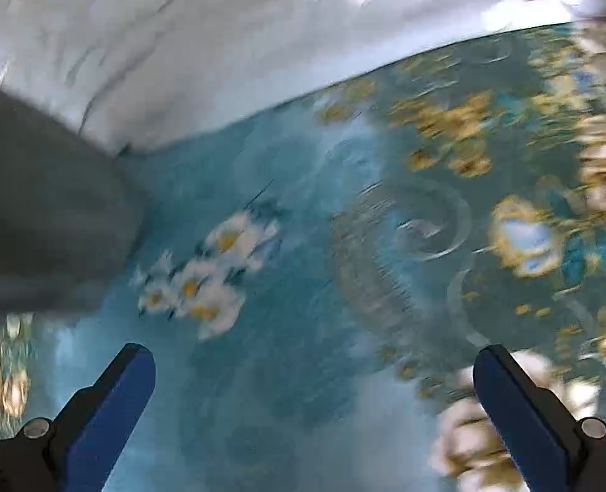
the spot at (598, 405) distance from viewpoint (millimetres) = 246
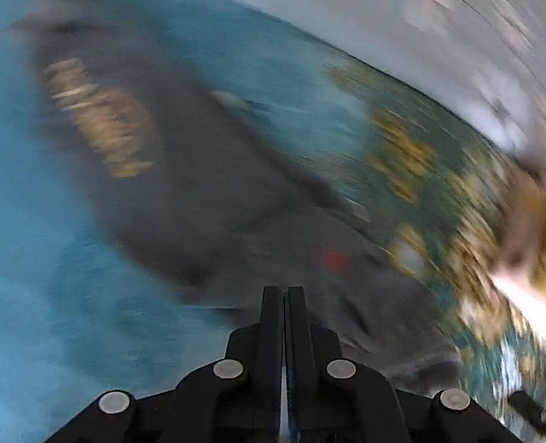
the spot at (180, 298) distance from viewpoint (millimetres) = 362
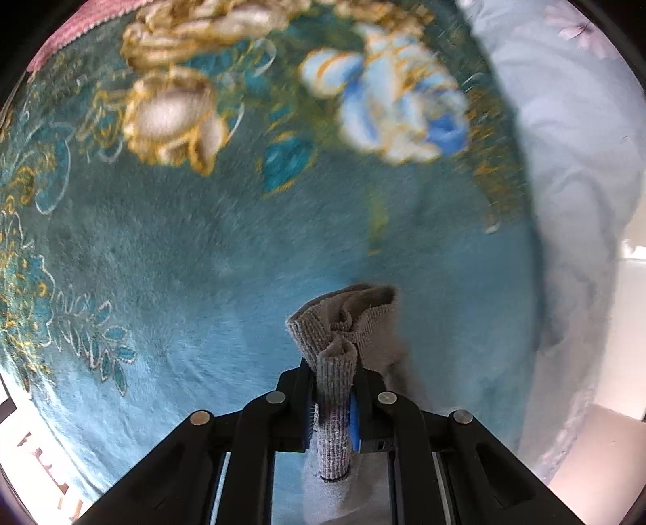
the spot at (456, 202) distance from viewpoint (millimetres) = 205
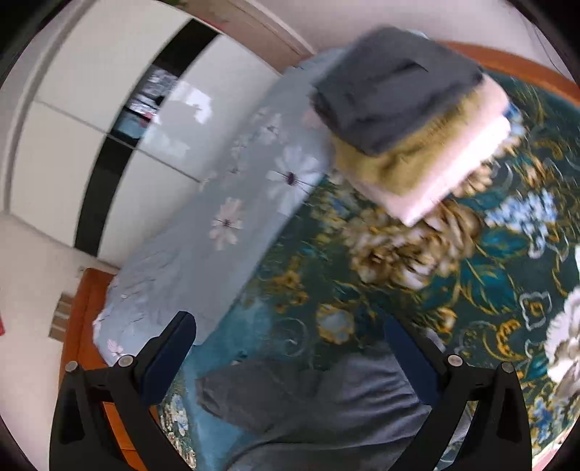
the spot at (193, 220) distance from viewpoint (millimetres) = 857
